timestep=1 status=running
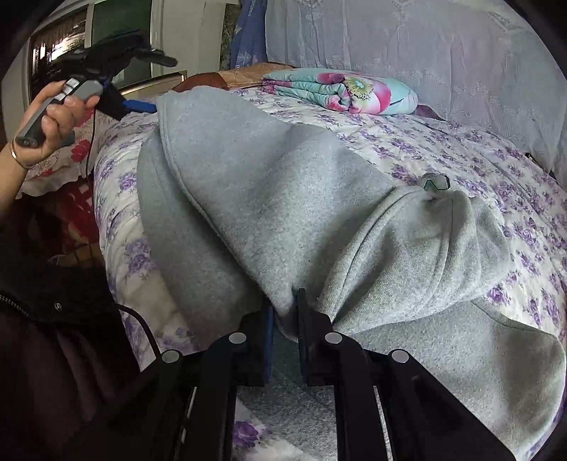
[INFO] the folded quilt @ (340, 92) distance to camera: 46.7cm
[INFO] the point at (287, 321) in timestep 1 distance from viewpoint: 10.7cm
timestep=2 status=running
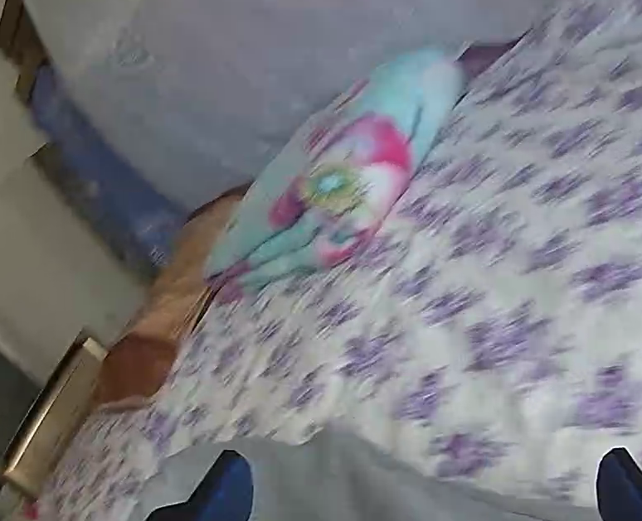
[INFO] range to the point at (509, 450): 28.3cm
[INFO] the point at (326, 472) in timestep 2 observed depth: 34.6cm
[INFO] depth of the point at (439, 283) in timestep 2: 49.3cm
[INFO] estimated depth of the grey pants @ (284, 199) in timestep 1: 14.6cm
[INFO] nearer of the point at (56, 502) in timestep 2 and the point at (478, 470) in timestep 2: the point at (478, 470) in timestep 2
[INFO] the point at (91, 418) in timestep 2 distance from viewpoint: 115.8cm
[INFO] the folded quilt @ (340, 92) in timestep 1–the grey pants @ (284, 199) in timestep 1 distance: 50.9cm
